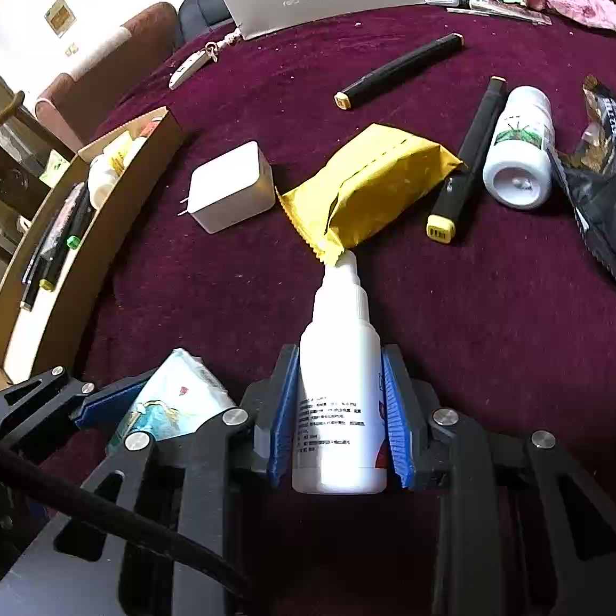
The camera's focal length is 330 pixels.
Q: Hey, how wide's the white bottle @ (341, 453)?
A: Approximately 26 mm
Q: How far is it from the white bottle @ (341, 453) over to the white charger @ (231, 188)?
A: Approximately 151 mm
Q: the maroon cloth @ (581, 366) vs the yellow packet @ (385, 169), which is further away
A: The yellow packet
